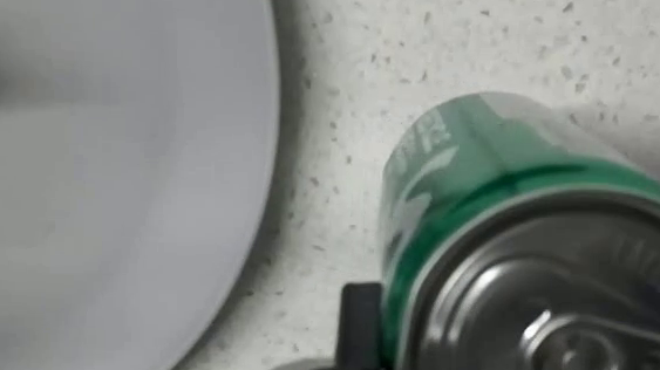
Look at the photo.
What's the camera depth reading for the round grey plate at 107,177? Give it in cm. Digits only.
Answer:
27
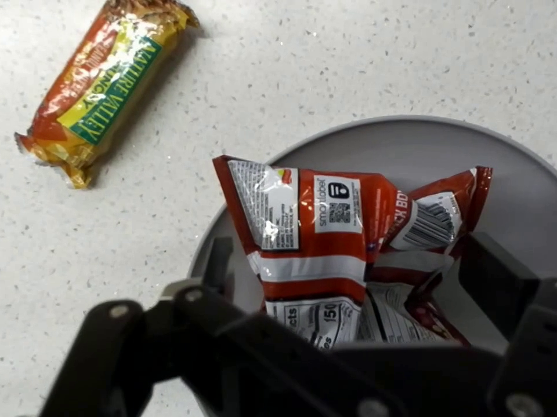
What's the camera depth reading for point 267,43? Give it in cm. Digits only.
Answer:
24
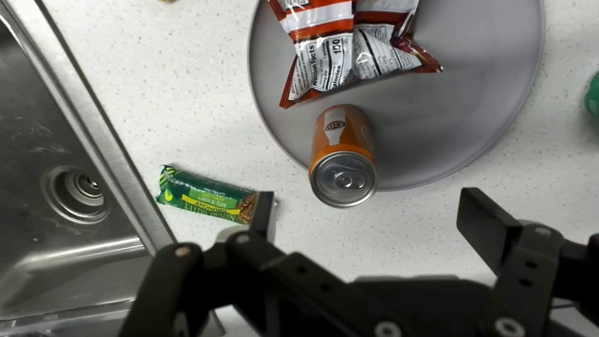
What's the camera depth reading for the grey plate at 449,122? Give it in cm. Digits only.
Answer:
35
